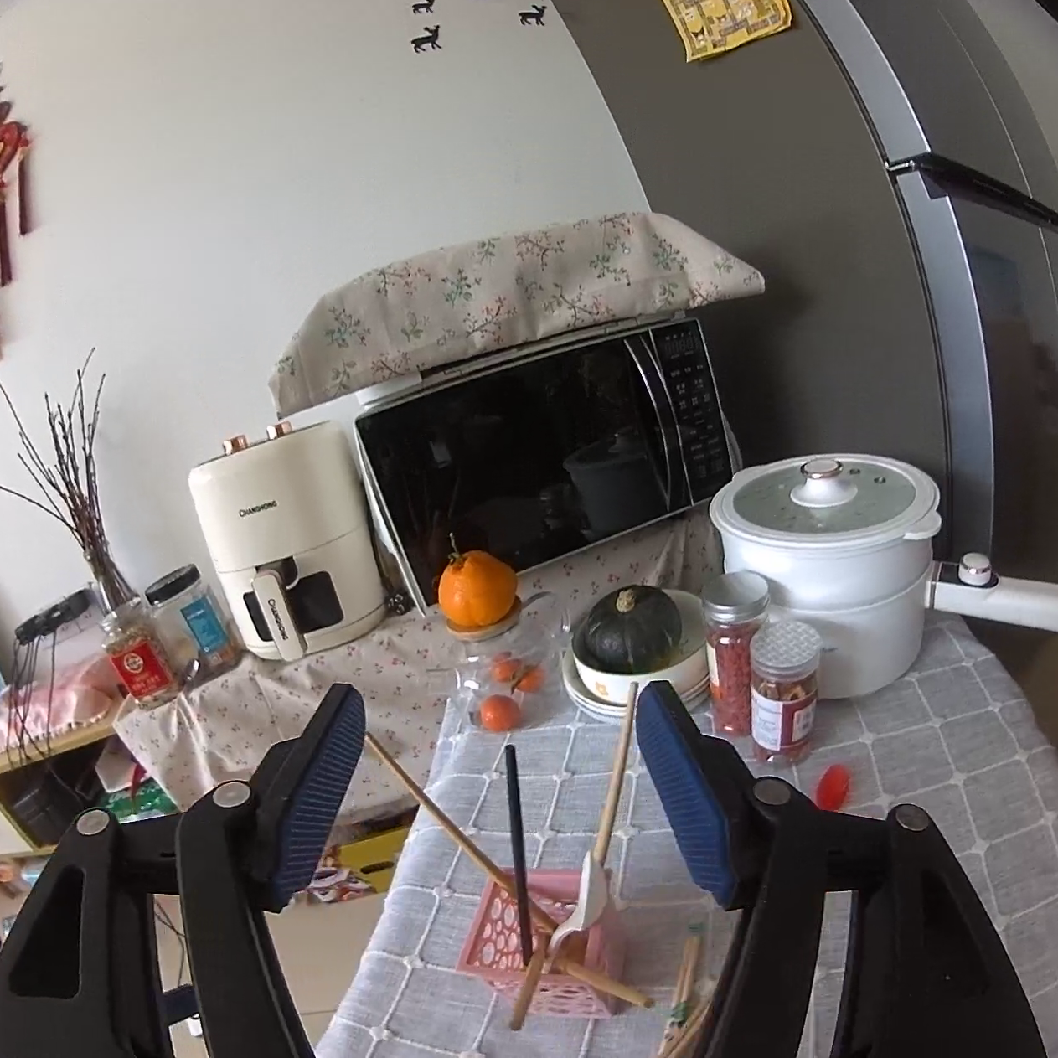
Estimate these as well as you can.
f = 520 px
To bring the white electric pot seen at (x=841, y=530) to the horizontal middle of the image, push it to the left.
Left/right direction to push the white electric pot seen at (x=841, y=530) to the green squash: left.
